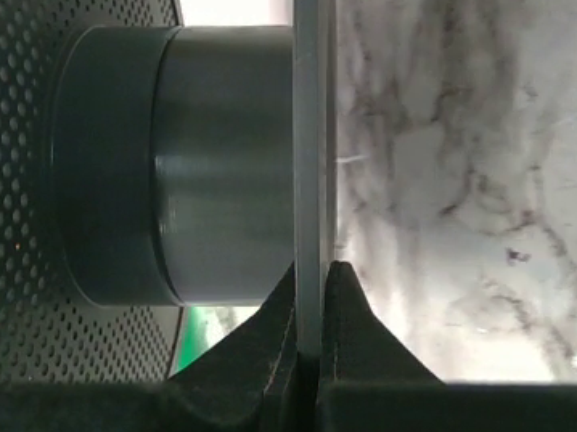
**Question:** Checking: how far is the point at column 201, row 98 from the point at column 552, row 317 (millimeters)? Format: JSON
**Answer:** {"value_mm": 162}

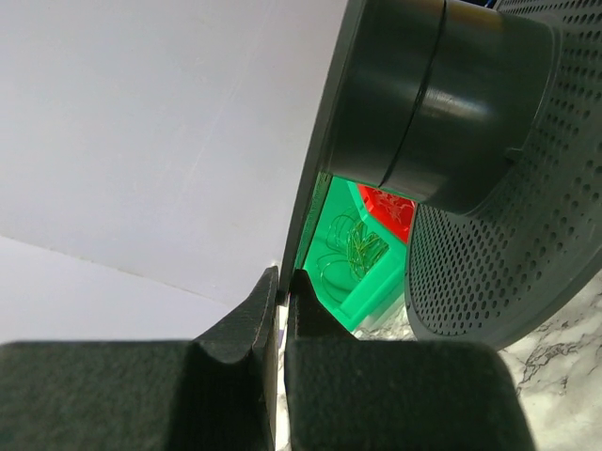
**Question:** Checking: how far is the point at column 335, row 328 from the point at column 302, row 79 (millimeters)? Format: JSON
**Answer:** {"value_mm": 530}

